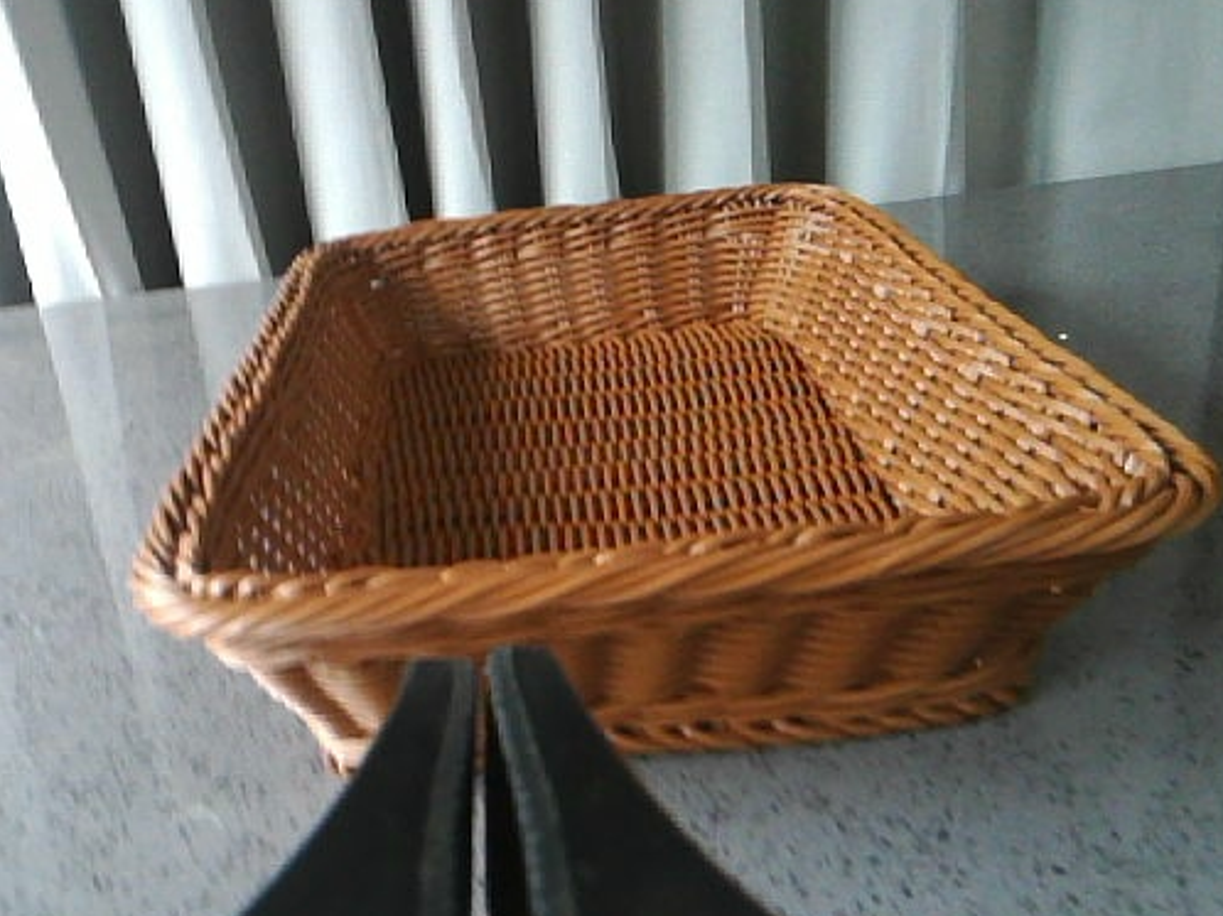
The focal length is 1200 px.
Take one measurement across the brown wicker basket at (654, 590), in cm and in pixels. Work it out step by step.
True size ~ 24.2 cm
Edges: (152, 520), (1174, 427)
Apparent size = sqrt((1174 - 152)**2 + (520 - 427)**2) = 1026 px
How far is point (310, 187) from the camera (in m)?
0.78
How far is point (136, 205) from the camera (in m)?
0.78
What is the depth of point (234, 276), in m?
0.78
